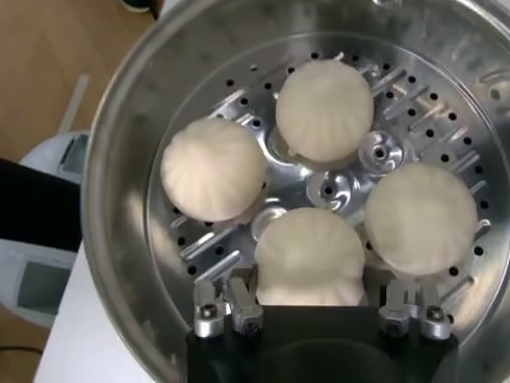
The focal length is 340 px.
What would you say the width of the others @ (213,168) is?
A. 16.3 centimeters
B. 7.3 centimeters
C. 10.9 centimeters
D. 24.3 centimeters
B
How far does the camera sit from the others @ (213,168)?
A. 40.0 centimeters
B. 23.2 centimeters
B
